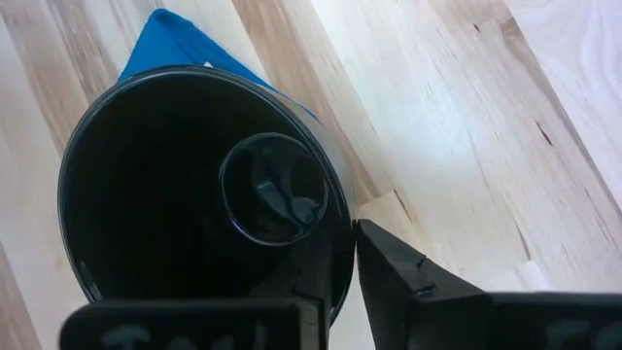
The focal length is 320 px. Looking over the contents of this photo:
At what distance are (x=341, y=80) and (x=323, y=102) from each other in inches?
0.67

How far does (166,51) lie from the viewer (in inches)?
7.67

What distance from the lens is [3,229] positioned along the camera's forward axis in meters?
0.26

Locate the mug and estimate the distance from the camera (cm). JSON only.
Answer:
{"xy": [195, 185], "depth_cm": 16.4}

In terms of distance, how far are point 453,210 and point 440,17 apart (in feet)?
0.35

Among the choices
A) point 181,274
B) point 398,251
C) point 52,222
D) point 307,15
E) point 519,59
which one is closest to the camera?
point 398,251

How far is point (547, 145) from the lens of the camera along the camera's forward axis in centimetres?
16.2

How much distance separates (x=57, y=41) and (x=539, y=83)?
1.082ft

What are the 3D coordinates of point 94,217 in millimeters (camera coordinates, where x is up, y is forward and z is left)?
(-15, 119, 83)

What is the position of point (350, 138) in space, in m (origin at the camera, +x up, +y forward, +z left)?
(0.023, 0.188, -0.023)

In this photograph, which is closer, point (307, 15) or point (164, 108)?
point (164, 108)

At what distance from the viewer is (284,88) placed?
0.647 ft

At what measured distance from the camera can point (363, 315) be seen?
187 millimetres

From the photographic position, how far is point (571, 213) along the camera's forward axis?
160 mm

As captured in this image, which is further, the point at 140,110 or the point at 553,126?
the point at 553,126

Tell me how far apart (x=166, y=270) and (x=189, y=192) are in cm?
4.1

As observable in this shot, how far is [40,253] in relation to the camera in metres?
0.25

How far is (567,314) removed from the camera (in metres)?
0.04
